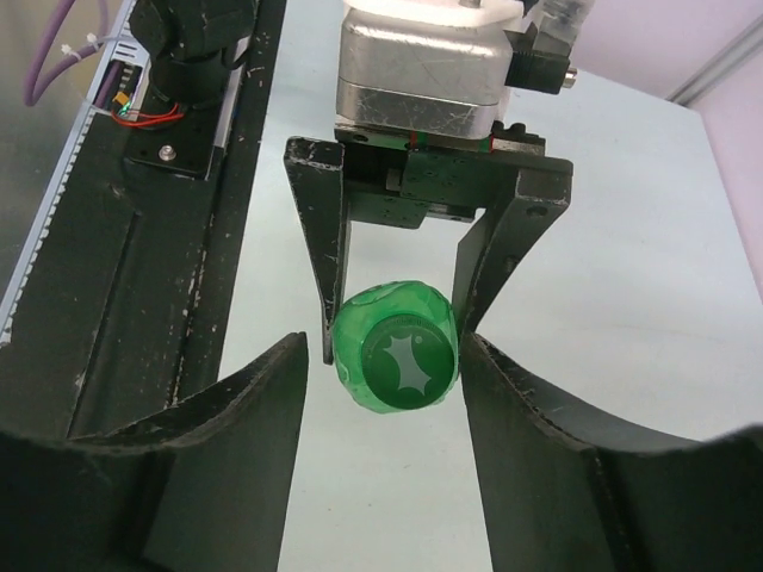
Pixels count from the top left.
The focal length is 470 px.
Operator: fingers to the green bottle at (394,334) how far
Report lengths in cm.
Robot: 0.4 centimetres.
